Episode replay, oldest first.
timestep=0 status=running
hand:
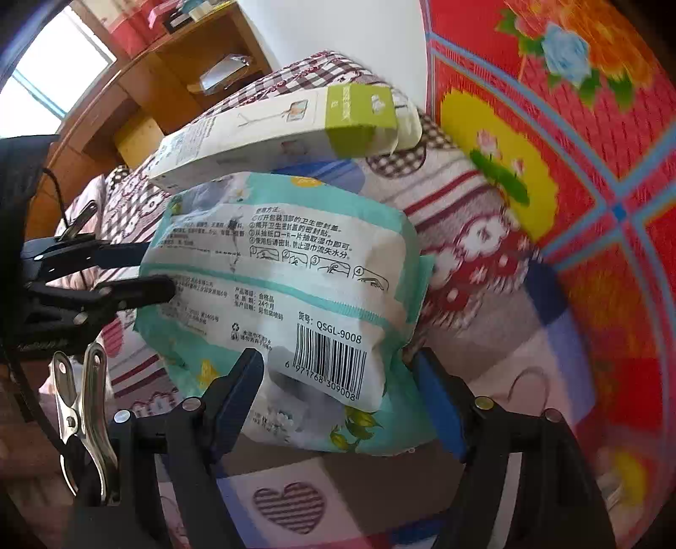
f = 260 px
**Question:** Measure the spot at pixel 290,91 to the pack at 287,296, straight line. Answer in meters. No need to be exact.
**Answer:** 0.23

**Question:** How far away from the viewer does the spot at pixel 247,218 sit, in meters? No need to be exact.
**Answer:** 0.12

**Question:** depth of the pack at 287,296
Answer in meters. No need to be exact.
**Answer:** 0.11

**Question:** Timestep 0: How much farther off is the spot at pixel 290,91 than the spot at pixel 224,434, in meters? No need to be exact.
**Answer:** 0.15

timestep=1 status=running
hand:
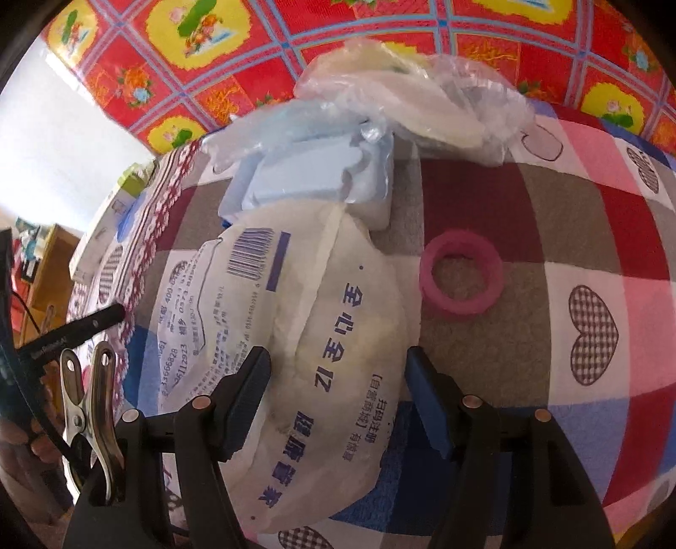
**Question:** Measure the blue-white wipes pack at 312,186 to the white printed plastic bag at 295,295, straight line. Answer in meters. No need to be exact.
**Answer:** 0.07

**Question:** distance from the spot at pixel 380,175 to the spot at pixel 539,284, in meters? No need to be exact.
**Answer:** 0.11

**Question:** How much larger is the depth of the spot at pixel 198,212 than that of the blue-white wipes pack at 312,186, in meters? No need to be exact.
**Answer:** 0.07

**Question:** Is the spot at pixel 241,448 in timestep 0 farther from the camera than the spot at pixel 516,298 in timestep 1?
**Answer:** Yes.

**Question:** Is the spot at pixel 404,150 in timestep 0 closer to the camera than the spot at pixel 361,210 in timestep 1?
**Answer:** No.

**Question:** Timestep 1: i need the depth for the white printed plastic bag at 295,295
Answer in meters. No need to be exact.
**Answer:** 0.11

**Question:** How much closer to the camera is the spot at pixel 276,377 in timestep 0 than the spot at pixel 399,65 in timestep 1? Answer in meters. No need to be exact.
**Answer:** 0.04

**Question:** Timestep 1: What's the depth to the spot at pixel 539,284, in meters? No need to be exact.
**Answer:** 0.11

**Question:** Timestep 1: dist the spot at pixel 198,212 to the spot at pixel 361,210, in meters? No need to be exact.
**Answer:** 0.17

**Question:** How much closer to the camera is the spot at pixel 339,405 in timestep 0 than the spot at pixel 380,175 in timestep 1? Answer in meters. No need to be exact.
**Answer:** 0.03

